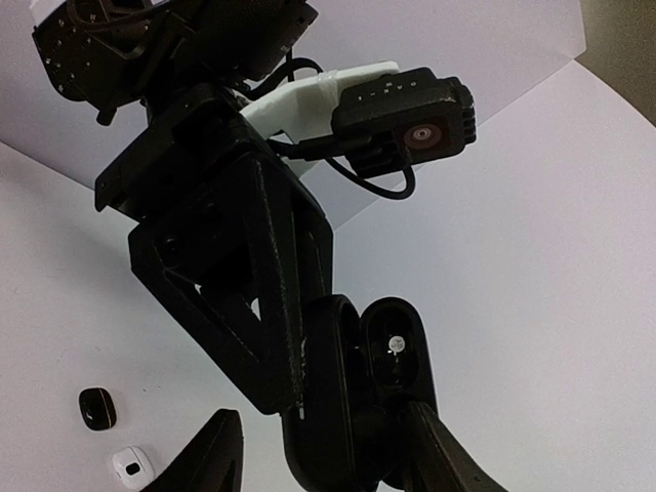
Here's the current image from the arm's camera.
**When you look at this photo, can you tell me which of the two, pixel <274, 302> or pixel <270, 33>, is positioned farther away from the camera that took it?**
Pixel <270, 33>.

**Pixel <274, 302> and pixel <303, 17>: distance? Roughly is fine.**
About 148 mm.

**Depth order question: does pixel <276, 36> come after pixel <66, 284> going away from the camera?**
Nope.

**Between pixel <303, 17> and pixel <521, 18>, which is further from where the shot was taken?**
Pixel <521, 18>.

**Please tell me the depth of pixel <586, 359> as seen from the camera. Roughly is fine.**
About 429 mm.

